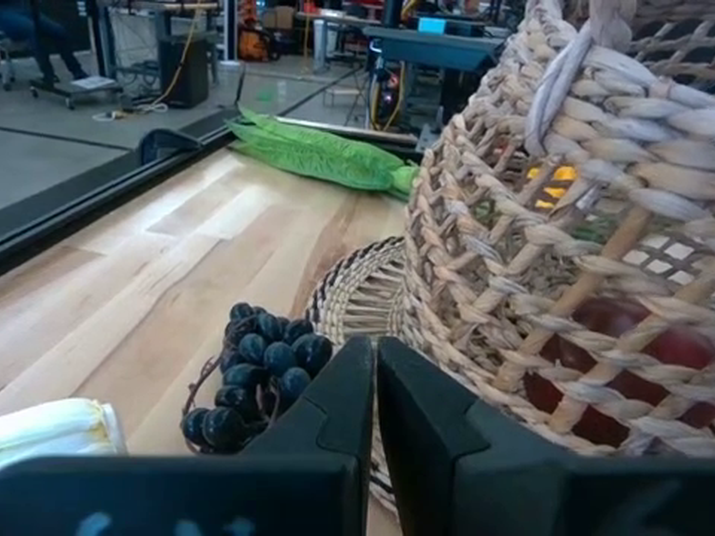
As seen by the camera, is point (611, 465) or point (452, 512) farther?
point (452, 512)

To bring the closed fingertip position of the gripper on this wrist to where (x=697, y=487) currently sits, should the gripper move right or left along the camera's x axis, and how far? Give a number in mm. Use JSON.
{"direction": "right", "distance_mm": 21}

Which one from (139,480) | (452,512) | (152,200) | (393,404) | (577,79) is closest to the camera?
(139,480)

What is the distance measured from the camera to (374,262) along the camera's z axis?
38.3 centimetres

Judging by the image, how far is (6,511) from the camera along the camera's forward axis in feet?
0.111

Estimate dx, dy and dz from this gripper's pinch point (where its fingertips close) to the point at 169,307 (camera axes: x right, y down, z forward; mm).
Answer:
(-135, 7, 218)

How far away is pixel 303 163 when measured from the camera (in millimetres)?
604

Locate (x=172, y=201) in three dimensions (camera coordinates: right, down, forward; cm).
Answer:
(-19.1, -6.8, 48.6)

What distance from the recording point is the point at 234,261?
0.396m

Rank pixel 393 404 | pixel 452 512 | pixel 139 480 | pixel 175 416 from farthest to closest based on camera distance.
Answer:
pixel 175 416 > pixel 393 404 > pixel 452 512 > pixel 139 480

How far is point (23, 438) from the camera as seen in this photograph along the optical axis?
0.175 meters

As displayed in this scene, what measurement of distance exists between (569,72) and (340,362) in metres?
0.115

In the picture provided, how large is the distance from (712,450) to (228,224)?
40.0 cm

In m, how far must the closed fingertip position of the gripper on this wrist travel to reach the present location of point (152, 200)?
0.438

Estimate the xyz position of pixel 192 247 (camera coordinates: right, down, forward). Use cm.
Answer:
(-14.2, -1.7, 40.9)

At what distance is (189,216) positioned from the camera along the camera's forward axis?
461mm

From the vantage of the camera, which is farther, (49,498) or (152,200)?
(152,200)

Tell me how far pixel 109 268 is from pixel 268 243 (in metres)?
0.133

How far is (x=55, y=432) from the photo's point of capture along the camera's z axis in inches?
7.13

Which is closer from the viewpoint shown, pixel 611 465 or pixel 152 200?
pixel 611 465

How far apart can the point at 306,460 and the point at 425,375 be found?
0.051 meters

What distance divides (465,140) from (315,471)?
18.2cm

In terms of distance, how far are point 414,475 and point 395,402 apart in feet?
0.043

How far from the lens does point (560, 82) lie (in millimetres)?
146

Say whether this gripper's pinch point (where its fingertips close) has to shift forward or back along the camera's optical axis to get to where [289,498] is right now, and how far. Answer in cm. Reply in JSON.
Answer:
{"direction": "back", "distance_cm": 7.5}

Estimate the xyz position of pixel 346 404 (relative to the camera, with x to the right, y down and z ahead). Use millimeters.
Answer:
(-2, 20, 71)

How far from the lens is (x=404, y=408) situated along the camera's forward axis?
0.079 metres
